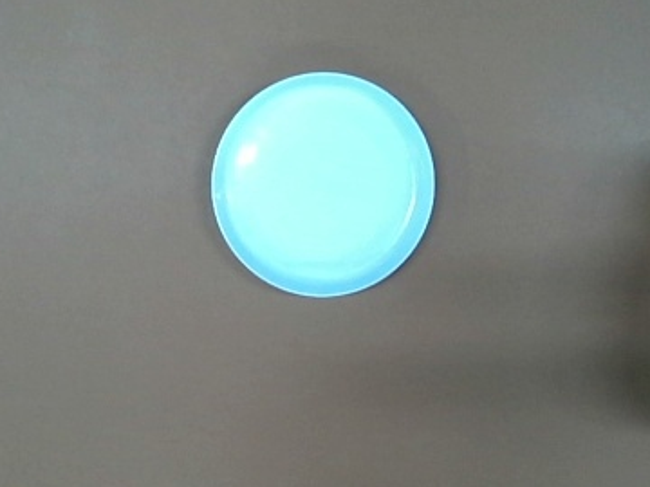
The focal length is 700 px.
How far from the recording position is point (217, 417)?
0.62 meters

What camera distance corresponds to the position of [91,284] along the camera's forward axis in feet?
1.98

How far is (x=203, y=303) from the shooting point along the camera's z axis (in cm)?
60.8

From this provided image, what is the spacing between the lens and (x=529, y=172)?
61.2 centimetres

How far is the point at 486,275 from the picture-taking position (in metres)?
0.62

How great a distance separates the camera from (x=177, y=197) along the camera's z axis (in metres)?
0.60

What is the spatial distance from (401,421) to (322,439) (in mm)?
73

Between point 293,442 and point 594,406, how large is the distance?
272mm

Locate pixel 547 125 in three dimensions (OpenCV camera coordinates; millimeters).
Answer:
(189, -100, 610)

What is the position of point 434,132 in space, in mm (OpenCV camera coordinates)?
(92, -93, 607)

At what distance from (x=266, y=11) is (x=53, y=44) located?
182 millimetres

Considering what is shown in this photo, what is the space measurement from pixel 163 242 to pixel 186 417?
0.518 feet

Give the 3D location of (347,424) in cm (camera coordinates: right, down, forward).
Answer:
(2.0, 16.3, 62.1)

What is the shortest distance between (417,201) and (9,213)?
35.1 centimetres

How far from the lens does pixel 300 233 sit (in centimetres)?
60.1

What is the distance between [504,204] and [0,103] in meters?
0.44

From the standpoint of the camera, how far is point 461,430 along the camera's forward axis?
625 millimetres

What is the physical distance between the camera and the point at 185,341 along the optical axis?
610mm
